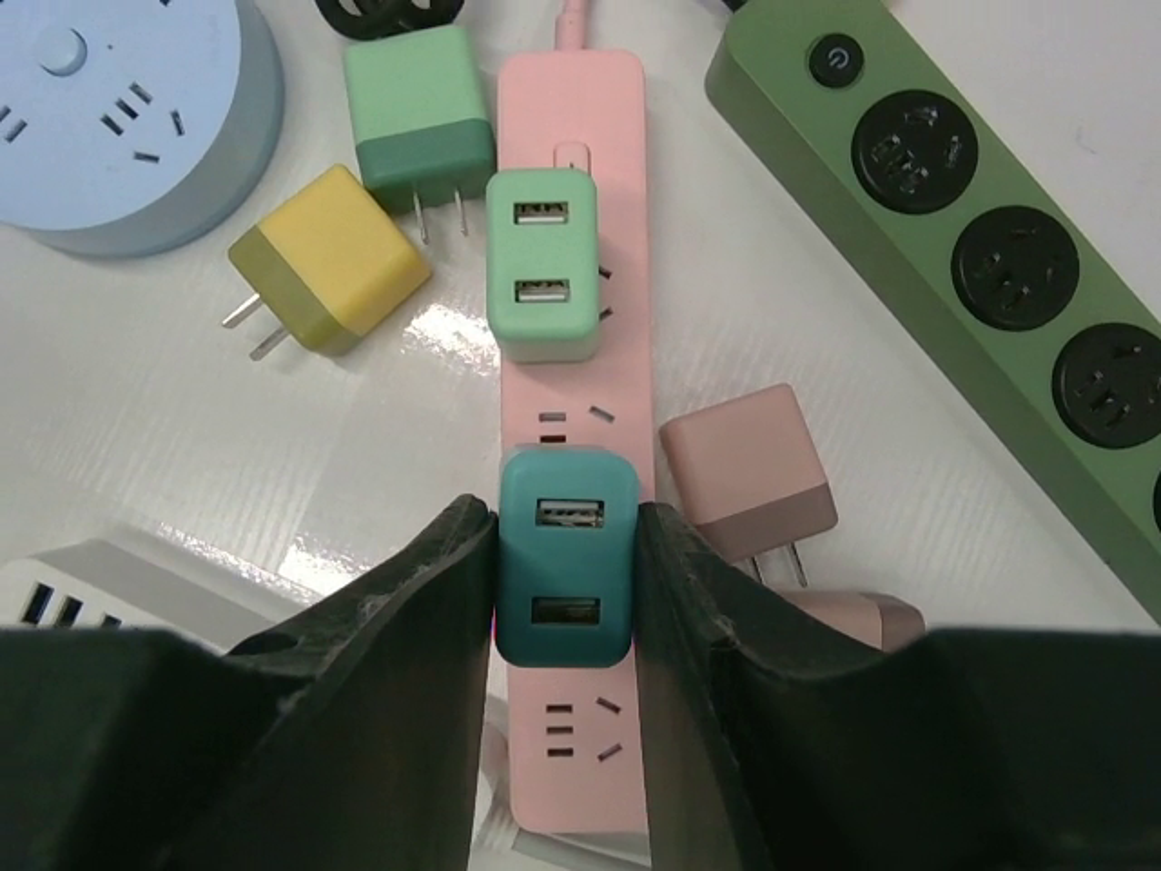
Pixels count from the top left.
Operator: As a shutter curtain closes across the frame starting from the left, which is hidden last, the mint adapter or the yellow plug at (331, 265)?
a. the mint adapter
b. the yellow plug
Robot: a
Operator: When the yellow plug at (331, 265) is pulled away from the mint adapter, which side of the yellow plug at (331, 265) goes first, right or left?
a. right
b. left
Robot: b
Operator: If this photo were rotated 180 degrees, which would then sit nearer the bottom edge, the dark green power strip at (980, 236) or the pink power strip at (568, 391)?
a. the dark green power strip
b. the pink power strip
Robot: a
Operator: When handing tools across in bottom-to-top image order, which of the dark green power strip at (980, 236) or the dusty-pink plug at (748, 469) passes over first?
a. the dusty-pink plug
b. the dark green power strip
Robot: a
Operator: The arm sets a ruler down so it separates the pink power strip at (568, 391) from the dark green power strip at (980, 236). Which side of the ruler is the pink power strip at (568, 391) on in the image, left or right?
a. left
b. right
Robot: a
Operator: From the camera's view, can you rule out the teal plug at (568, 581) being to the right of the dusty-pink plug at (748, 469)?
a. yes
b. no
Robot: a
